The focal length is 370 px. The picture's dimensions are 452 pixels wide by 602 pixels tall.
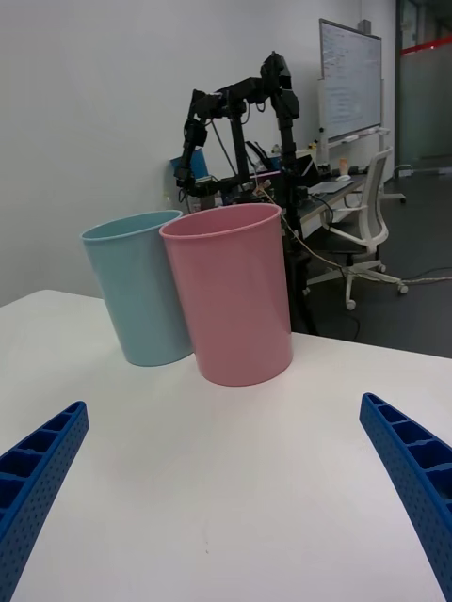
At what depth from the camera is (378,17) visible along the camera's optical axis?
4.70 m

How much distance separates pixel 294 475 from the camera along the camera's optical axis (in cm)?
36.7

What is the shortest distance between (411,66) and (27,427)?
6766 mm

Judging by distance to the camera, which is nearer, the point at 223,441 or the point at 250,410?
the point at 223,441

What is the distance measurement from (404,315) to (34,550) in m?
2.26

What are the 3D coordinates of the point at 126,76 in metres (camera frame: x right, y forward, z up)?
(-0.492, 1.863, 1.162)

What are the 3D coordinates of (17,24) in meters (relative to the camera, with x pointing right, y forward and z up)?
(-0.816, 1.449, 1.109)

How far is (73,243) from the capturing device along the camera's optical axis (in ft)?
5.73

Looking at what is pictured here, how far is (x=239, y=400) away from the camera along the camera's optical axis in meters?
0.49

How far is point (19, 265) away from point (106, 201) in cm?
54.1

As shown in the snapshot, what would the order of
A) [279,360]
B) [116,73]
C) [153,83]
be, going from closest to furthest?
1. [279,360]
2. [116,73]
3. [153,83]

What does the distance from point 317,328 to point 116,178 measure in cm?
141.8

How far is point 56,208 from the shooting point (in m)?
1.66

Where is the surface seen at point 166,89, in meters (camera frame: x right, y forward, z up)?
(-0.322, 2.071, 1.215)

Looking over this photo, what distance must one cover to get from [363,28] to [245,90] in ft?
15.37

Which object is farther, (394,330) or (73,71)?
(394,330)

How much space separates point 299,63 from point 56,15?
2.37 metres

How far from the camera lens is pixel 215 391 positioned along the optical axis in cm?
51.2

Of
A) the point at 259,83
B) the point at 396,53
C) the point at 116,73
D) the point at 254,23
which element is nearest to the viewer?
the point at 259,83

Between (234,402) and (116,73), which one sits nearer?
(234,402)

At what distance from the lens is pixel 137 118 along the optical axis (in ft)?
6.36

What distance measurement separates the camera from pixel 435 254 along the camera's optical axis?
9.716ft

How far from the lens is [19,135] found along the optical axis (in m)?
1.50
